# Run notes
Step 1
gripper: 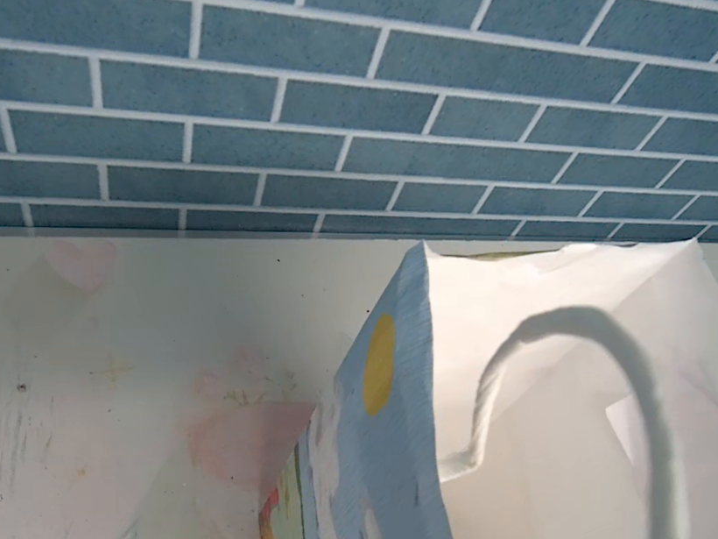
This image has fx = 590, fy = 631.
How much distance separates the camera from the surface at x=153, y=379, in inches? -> 16.5
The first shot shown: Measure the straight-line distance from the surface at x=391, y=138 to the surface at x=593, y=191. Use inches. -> 9.3
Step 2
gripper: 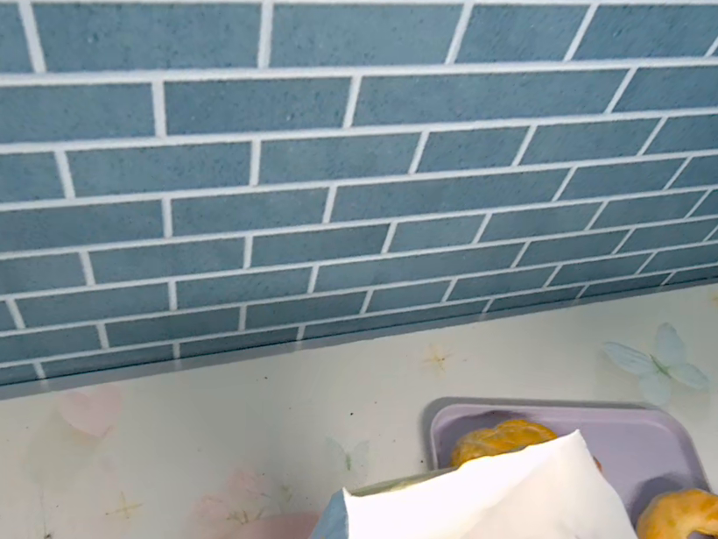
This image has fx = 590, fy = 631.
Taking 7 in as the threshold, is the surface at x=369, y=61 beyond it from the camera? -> Yep
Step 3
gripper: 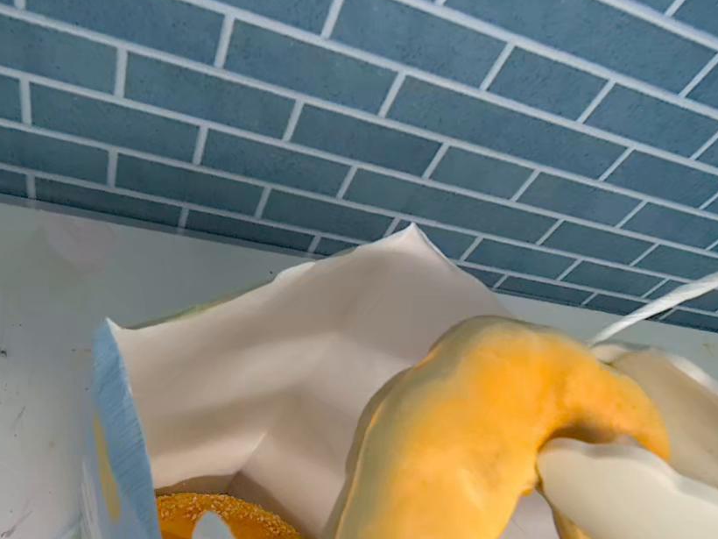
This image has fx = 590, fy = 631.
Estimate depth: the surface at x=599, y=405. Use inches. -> 4.9
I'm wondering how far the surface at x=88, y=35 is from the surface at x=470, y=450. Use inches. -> 15.3
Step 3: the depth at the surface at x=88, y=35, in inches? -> 15.9
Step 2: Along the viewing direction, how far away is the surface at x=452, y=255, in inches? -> 22.6
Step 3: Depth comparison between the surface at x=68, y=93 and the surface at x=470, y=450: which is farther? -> surface at x=68, y=93
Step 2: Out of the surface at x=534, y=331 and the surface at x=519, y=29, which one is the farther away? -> surface at x=534, y=331
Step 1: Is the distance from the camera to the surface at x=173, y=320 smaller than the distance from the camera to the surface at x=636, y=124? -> Yep
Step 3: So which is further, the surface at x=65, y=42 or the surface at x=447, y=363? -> surface at x=65, y=42
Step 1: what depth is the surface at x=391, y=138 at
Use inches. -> 20.0
